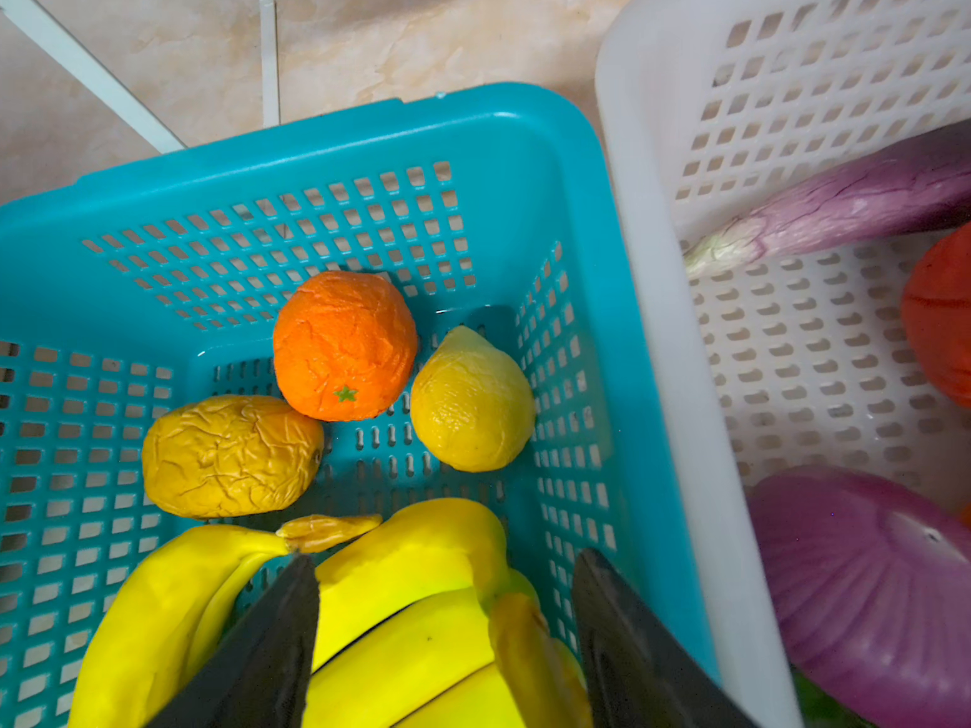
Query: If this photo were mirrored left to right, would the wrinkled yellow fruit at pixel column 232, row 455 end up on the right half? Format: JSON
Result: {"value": "yes"}
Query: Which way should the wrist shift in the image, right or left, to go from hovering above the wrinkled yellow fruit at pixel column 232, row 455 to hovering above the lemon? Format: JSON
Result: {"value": "right"}
